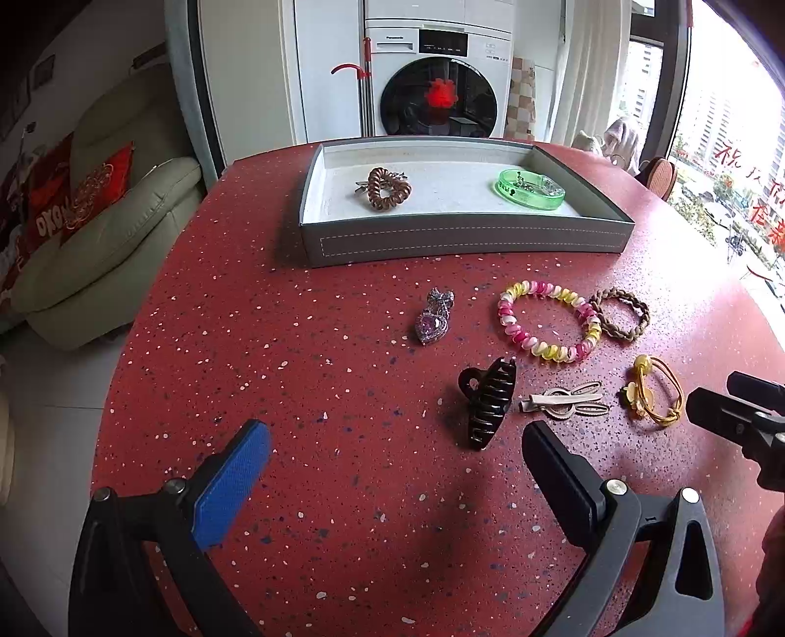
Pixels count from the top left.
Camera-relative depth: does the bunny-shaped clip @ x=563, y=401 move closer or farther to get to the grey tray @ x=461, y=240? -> farther
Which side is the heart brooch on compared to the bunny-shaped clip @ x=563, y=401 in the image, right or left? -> left
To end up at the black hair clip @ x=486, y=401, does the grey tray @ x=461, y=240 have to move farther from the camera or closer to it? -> closer
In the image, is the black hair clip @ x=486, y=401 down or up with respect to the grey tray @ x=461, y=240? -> down
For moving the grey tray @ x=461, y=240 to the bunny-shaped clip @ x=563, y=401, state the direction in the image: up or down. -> down
